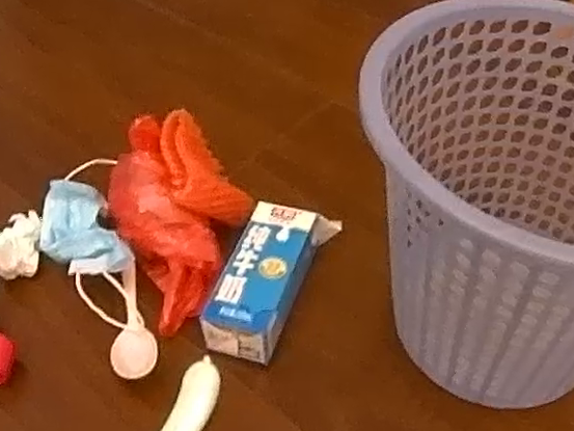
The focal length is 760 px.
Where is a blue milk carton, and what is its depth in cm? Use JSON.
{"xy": [253, 294], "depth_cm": 52.9}
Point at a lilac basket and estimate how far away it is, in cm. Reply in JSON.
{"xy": [559, 158], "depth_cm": 51.6}
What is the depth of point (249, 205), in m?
0.589
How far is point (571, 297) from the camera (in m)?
0.356
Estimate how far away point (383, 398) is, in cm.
52.4
